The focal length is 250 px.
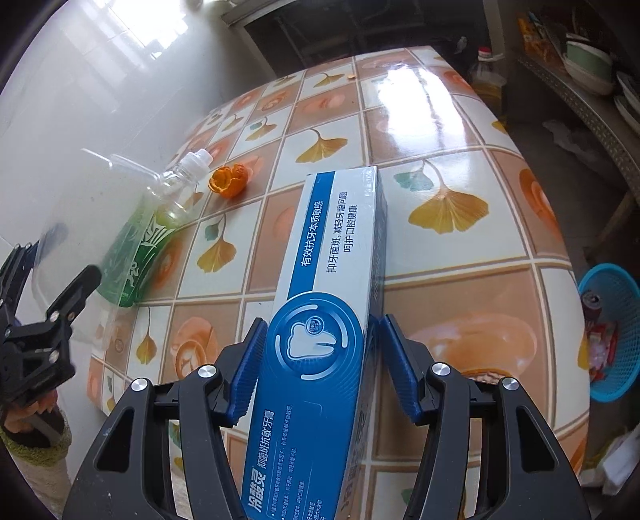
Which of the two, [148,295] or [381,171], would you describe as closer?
[381,171]

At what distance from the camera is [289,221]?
0.621ft

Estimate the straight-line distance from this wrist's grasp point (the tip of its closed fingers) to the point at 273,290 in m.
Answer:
0.055

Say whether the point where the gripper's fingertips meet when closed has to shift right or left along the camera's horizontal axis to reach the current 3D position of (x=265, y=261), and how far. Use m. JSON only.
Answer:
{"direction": "left", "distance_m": 0.047}

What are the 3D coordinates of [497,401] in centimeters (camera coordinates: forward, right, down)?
(5.8, 5.7, 4.6)

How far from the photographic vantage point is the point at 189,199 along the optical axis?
0.272m

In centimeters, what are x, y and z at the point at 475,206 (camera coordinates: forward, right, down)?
(13.1, 9.3, -3.5)

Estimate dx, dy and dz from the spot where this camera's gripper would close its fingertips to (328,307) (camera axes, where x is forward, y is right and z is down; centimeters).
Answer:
(-2.7, -0.1, -1.8)

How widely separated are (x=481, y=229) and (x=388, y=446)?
0.424ft

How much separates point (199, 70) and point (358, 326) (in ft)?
2.970

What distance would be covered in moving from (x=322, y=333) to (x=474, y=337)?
0.075 metres

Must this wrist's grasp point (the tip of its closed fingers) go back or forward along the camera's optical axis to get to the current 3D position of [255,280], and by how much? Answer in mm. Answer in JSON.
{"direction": "forward", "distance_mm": 47}

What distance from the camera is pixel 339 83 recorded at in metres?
0.291

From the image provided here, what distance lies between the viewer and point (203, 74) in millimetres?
559

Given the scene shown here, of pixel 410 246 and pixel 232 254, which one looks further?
pixel 232 254

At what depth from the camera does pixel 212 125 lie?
443 millimetres

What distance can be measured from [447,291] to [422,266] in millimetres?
21

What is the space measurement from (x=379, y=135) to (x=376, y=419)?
216 mm

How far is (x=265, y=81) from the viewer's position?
0.890 m

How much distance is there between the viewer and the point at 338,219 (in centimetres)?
12.3

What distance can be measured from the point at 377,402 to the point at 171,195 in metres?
0.284

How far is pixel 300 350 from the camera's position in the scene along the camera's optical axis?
0.317 ft

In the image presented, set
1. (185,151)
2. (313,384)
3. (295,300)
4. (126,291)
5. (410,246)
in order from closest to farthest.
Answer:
1. (313,384)
2. (295,300)
3. (410,246)
4. (126,291)
5. (185,151)

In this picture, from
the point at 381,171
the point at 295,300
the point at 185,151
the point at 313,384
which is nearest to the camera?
the point at 313,384

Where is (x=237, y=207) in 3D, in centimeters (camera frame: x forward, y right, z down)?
(23.1, -9.0, -5.6)

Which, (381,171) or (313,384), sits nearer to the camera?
(313,384)

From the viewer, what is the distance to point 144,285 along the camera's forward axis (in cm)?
25.5
